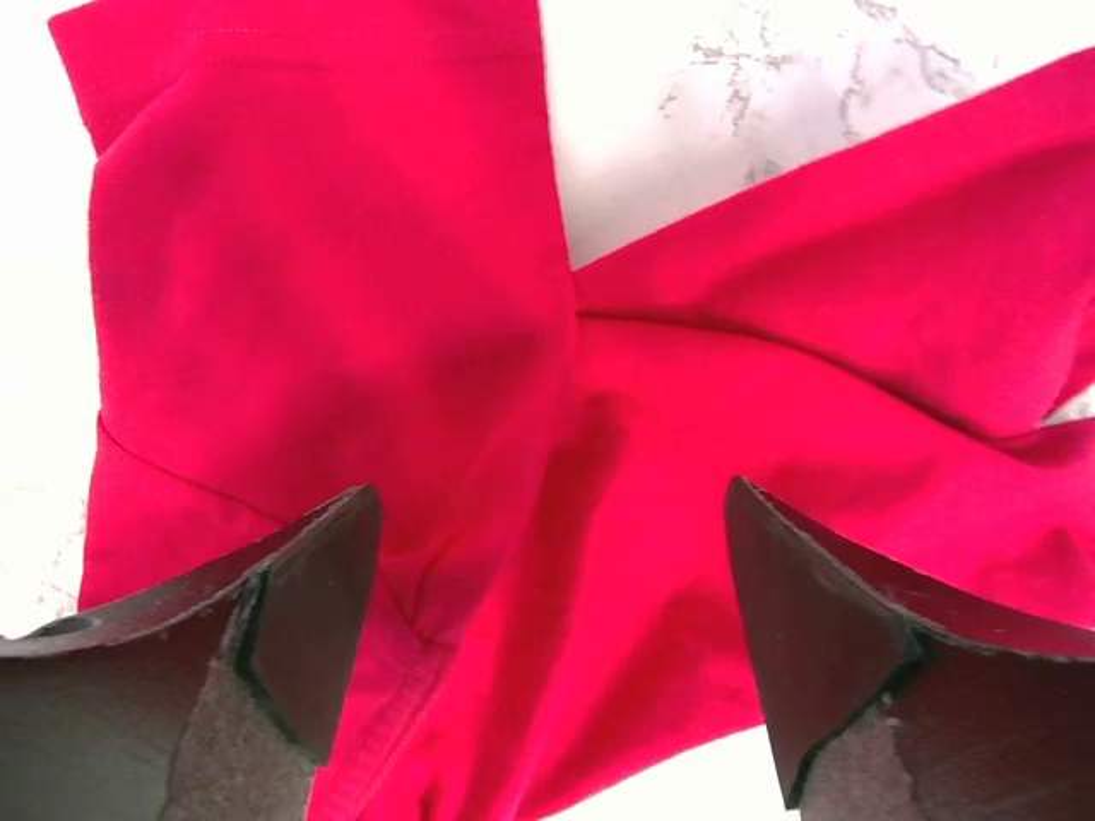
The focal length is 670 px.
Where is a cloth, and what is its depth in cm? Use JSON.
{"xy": [339, 298], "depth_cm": 17.2}
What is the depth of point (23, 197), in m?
0.164
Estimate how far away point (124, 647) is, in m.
0.061
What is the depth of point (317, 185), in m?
0.169
